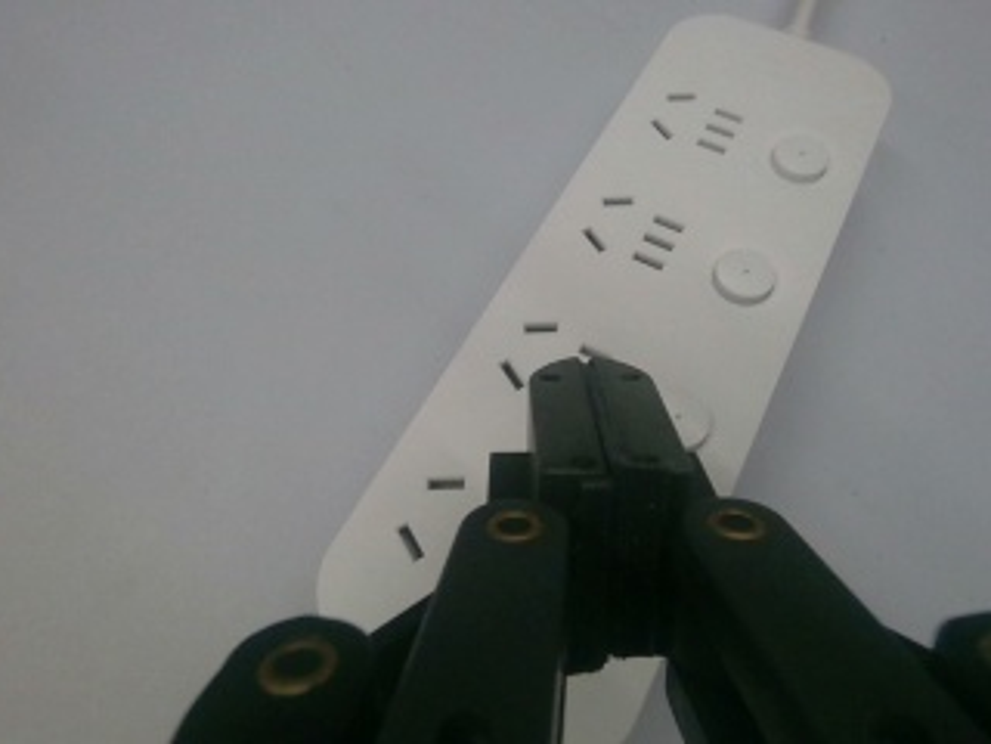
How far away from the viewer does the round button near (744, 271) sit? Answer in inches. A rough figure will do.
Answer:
Somewhere near 6 inches.
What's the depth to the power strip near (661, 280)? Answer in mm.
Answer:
The power strip near (661, 280) sits about 160 millimeters away.
